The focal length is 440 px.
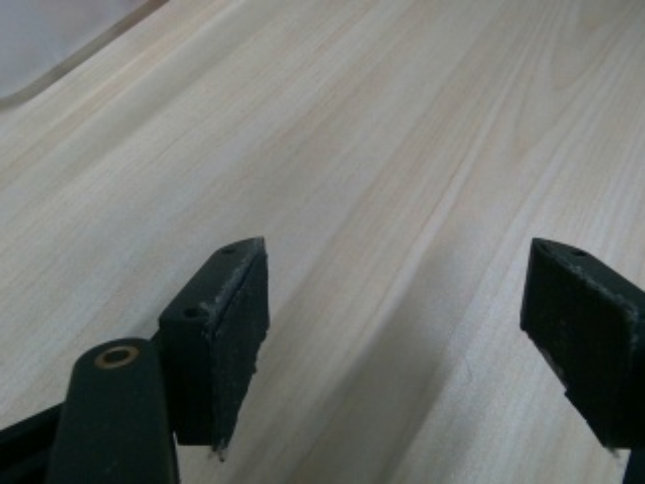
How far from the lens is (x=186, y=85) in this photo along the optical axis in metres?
0.150

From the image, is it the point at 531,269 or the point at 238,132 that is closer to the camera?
the point at 531,269

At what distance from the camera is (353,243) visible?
136mm

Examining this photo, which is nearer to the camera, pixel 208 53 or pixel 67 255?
pixel 67 255

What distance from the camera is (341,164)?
0.477ft

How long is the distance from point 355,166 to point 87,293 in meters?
0.087

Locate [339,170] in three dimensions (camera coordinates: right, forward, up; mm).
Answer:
(6, 145, 24)

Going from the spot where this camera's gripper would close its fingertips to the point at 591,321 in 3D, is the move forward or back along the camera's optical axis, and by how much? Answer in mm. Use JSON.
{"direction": "back", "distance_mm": 41}

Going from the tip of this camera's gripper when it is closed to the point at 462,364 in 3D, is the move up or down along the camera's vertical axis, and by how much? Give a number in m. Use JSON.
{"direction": "down", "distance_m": 0.028}

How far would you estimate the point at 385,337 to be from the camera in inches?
4.96

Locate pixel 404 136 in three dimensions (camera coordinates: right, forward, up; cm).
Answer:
(2.9, 15.3, 3.7)

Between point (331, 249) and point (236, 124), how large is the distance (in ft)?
0.173

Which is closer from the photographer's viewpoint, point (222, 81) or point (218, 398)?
point (218, 398)

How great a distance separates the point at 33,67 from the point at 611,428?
0.167 meters

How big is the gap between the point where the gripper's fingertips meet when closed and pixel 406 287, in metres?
0.022

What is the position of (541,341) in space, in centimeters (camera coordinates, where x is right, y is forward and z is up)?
(4.5, 8.7, -2.1)

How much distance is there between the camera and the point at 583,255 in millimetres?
83

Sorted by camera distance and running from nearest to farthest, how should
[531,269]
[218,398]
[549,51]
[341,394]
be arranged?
[218,398] → [531,269] → [341,394] → [549,51]

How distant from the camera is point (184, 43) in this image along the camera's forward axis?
0.513ft

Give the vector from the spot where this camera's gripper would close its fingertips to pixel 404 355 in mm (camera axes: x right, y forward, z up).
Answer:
(5, 13, -25)

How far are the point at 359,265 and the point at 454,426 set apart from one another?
0.174 feet

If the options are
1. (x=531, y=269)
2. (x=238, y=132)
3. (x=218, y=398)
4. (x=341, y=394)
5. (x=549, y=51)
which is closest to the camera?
(x=218, y=398)

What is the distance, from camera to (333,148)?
5.81 inches

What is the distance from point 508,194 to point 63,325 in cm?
14.1

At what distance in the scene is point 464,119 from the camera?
0.519 feet

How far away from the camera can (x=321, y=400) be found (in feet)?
0.388

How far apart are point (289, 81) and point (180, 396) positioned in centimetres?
11.9
